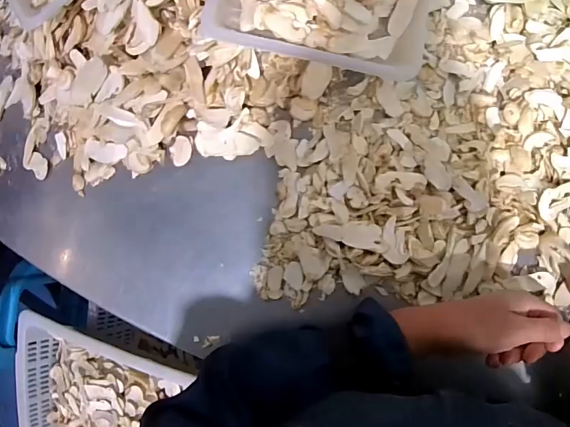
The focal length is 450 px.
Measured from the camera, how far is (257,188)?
43.4 cm

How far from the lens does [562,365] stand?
400 mm

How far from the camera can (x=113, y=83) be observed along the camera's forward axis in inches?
16.20

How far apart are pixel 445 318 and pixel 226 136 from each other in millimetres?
262

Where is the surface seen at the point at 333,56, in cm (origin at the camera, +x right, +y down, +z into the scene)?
(3.9, -14.0, 38.1)

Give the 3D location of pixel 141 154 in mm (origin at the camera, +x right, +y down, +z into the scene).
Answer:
(-152, -55, 441)

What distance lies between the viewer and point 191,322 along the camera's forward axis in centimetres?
43.5

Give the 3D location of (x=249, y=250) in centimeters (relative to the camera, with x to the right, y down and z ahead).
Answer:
(-3.5, 3.6, 43.2)

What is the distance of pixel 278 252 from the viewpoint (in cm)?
42.1

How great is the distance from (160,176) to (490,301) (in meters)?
0.336

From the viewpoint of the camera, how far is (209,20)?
369 millimetres

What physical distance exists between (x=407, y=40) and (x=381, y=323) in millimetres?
259

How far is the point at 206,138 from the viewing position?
0.438 metres

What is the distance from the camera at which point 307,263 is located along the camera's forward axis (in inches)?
16.28

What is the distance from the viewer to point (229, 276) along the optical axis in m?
0.433
